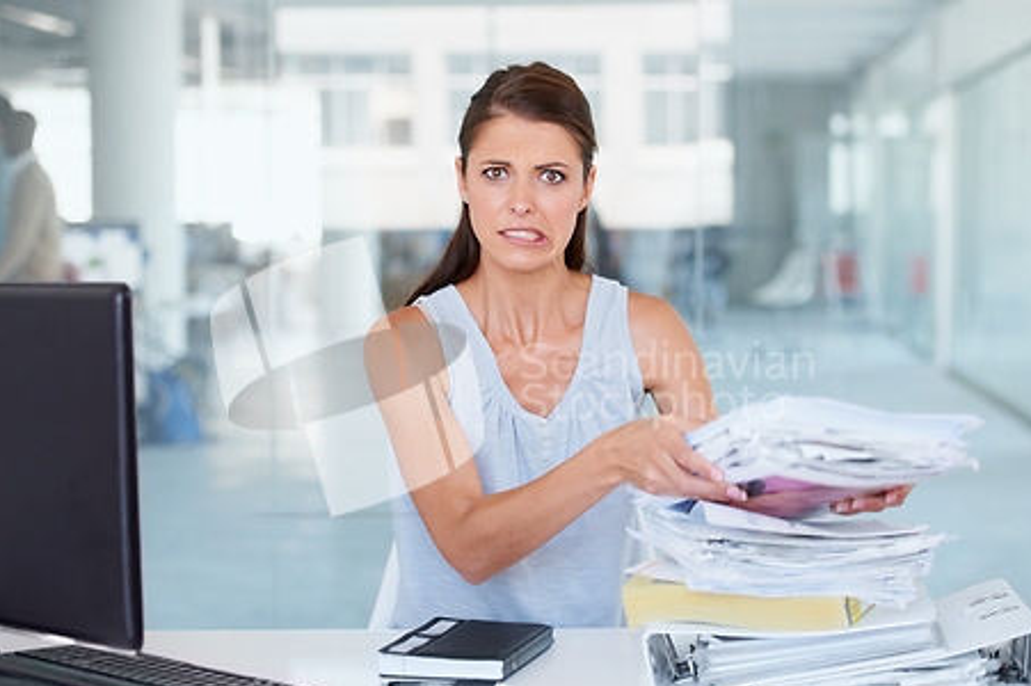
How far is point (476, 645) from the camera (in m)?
1.682
